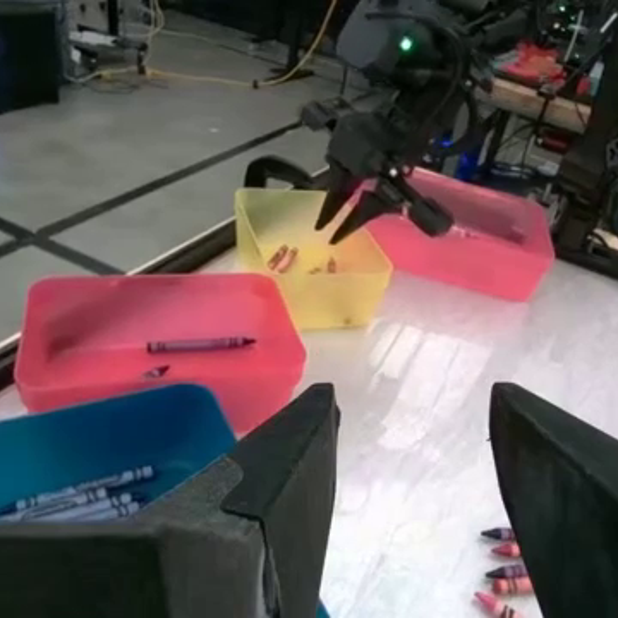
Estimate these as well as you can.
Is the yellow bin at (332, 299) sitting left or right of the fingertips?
Left, that's it.

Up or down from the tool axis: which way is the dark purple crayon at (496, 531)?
It's down in the gripper's frame.

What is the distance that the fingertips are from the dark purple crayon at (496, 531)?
That's about 0.326 metres.

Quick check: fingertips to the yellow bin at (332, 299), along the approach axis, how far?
Looks like 0.408 metres.

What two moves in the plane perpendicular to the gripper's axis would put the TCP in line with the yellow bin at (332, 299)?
It's 0.040 metres to the left and 0.113 metres down in the gripper's frame.

